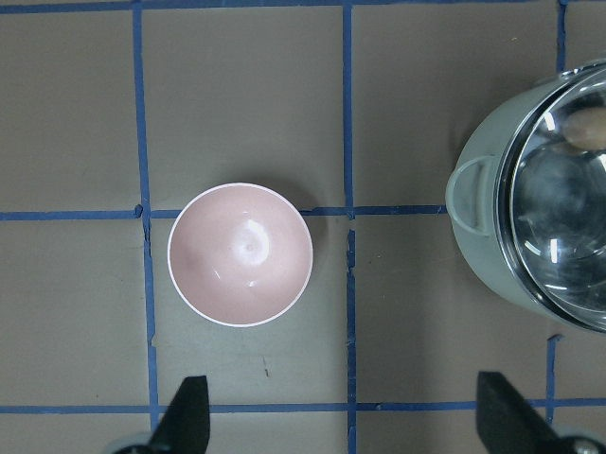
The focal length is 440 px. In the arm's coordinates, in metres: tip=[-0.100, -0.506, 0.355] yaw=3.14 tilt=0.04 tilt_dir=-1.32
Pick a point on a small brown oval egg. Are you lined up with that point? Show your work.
Small brown oval egg: at (583, 128)
Spot straight below the gripper: (319, 256)
Offset right in the picture ≈ 0.262 m
Offset up in the picture ≈ 0.136 m
Picture right, in the arm's axes = (cos(yaw), sin(yaw)) = (cos(3.14), sin(3.14)) = (-1.000, 0.002)
Picture up, in the arm's axes = (-sin(yaw), cos(yaw)) = (-0.002, -1.000)
Move = offset right × picture right + offset up × picture up = 0.262 × (-1.000, 0.002) + 0.136 × (-0.002, -1.000) = (-0.262, -0.135) m
Target = tip + move = (-0.100, -0.506) + (-0.262, -0.135) = (-0.362, -0.641) m
Distance to move = √((-0.262)² + (-0.135)²) = 0.295 m
Lined up (within 0.02 m)? 0.295 ≥ 0.02, so no
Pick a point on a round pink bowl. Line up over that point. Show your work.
Round pink bowl: at (240, 251)
Spot straight below the gripper: (319, 256)
Offset right in the picture ≈ -0.091 m
Offset up in the picture ≈ 0.008 m
Picture right, in the arm's axes = (cos(yaw), sin(yaw)) = (cos(3.14), sin(3.14)) = (-1.000, 0.002)
Picture up, in the arm's axes = (-sin(yaw), cos(yaw)) = (-0.002, -1.000)
Move = offset right × picture right + offset up × picture up = -0.091 × (-1.000, 0.002) + 0.008 × (-0.002, -1.000) = (0.091, -0.008) m
Target = tip + move = (-0.100, -0.506) + (0.091, -0.008) = (-0.009, -0.514) m
Distance to move = √(0.091² + (-0.008)²) = 0.091 m
Lined up to begin with (within 0.02 m)? 0.091 ≥ 0.02, so no
